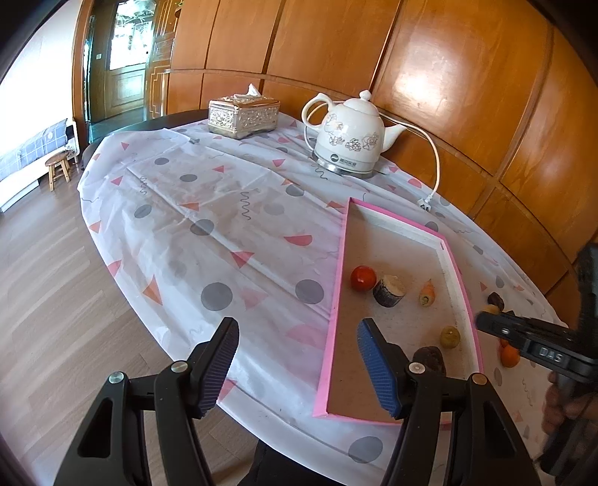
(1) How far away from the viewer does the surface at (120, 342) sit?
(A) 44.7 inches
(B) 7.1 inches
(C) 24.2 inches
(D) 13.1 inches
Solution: C
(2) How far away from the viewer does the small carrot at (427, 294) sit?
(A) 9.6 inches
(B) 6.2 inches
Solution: A
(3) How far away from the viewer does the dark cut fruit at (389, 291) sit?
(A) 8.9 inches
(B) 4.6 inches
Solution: A
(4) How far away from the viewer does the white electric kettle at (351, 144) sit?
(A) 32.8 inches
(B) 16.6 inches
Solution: B
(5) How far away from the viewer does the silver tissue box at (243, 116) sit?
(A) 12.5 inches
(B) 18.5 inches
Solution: B
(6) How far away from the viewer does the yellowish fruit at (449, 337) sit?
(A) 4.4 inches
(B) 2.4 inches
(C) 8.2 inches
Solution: C
